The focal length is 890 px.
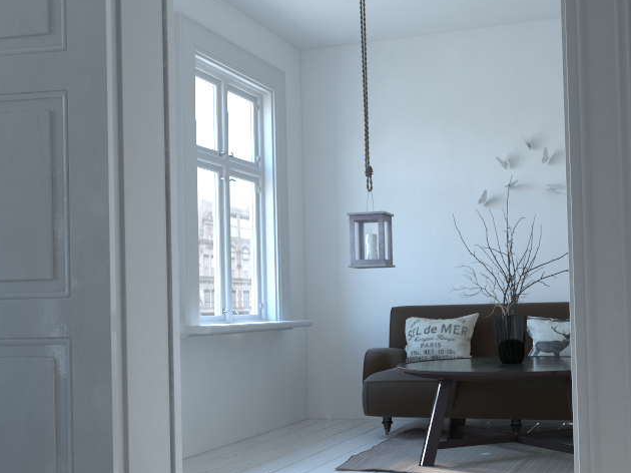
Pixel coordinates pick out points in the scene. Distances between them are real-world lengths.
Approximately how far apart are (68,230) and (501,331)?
2852mm

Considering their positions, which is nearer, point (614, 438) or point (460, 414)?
point (614, 438)

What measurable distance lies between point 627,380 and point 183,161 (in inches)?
137

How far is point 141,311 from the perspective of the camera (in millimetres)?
2722

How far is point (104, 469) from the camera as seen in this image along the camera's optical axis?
2.55 metres

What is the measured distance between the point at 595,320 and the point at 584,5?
2.51ft

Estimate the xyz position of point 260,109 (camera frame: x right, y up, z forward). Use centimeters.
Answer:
(-38, 88, 629)

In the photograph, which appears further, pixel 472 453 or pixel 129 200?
pixel 472 453

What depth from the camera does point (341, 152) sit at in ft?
22.1

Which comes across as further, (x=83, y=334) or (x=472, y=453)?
(x=472, y=453)

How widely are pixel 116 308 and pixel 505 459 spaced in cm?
273

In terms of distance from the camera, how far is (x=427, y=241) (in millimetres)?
6426

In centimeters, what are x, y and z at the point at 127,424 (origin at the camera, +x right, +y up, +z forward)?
(-55, -55, 262)

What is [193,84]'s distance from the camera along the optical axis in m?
5.26

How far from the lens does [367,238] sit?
5.16m

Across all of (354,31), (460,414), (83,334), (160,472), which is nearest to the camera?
(83,334)

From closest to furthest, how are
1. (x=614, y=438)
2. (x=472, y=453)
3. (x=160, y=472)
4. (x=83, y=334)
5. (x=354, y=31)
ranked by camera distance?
(x=614, y=438) < (x=83, y=334) < (x=160, y=472) < (x=472, y=453) < (x=354, y=31)

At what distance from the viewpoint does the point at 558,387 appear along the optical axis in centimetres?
505

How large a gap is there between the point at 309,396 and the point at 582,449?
4.72 meters

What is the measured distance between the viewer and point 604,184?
82.9 inches

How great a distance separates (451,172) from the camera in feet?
21.0

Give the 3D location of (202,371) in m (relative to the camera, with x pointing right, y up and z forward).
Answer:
(-0.67, -0.80, 5.29)

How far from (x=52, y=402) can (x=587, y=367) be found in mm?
1511
